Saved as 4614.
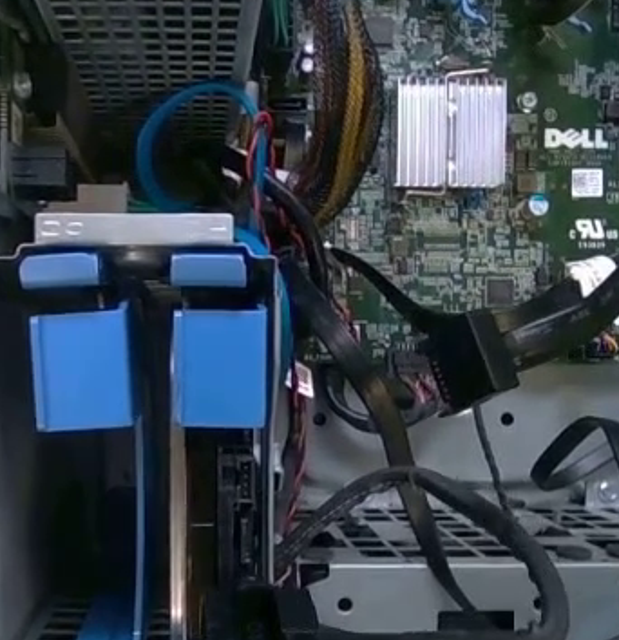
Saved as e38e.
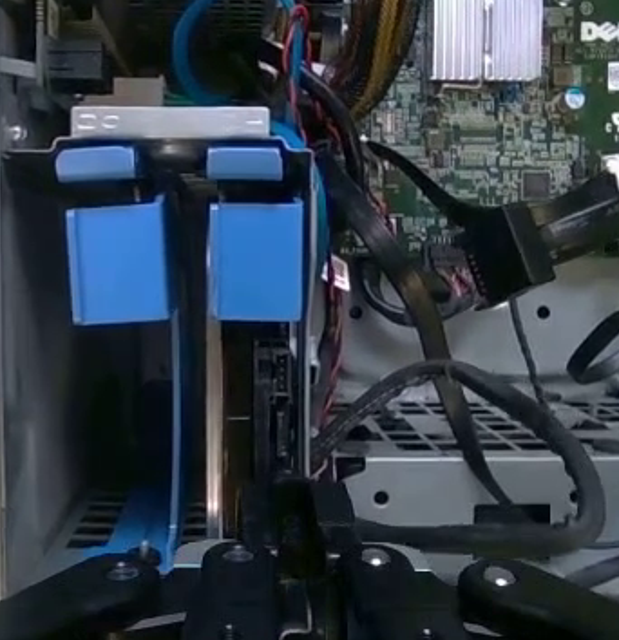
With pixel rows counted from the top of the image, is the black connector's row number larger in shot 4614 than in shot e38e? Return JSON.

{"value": "yes"}

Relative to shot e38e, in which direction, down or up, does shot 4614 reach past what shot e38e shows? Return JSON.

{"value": "up"}

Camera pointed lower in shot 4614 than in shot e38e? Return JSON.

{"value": "no"}

